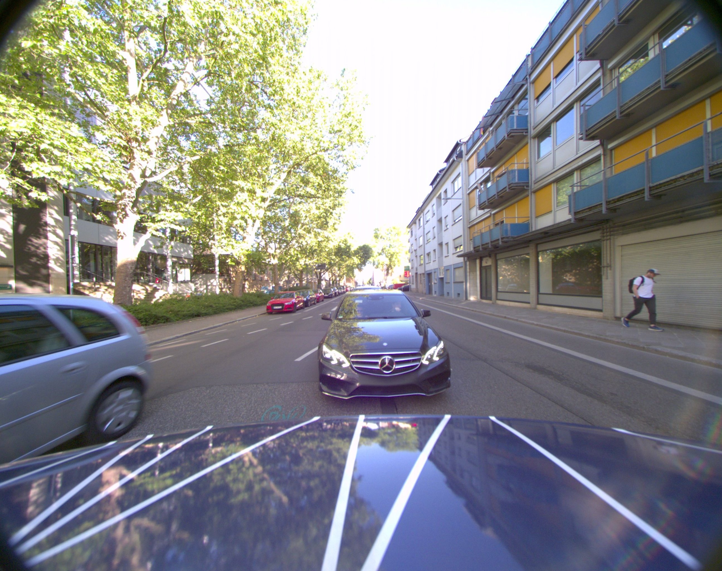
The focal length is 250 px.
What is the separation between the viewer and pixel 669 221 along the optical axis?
23.8 ft

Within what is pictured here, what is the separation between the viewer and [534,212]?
1283 centimetres

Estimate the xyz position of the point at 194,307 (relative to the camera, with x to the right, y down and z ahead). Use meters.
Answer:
(-8.98, 1.06, 13.59)

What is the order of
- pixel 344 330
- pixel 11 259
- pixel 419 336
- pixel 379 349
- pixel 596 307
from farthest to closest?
pixel 11 259 > pixel 596 307 > pixel 344 330 > pixel 419 336 > pixel 379 349

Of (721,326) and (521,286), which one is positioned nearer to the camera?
(721,326)

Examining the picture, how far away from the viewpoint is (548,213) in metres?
12.0

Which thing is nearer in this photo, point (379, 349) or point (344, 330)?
point (379, 349)

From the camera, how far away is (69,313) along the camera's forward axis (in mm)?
2588

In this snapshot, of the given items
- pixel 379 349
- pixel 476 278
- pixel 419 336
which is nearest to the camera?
pixel 379 349

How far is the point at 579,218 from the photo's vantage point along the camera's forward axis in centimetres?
858

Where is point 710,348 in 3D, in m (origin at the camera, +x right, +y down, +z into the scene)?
(7.81, 1.35, 5.68)

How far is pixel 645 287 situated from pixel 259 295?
23355 millimetres

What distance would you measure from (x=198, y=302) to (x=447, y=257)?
22.2 m

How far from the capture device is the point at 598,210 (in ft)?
25.8

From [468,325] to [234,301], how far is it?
15016mm

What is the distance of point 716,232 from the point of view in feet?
20.6

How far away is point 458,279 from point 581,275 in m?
8.96

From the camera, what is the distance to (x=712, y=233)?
20.9 ft

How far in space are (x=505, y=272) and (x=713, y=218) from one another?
10.6 meters

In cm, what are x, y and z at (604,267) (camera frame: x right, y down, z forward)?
(861, -75, 903)

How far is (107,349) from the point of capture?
9.06 feet

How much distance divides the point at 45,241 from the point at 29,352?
17617 mm
